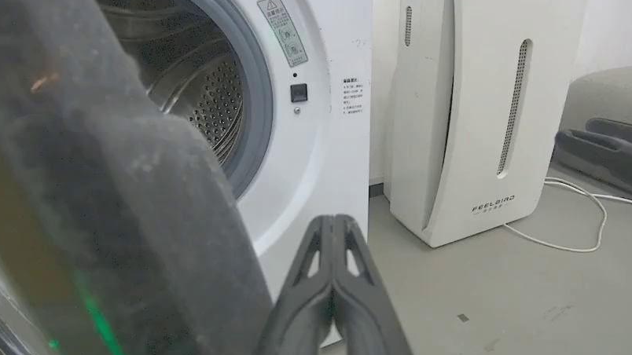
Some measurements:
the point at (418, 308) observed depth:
769 mm
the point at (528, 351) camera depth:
651 mm
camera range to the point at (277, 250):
544 mm
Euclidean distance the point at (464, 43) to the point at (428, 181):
327 mm
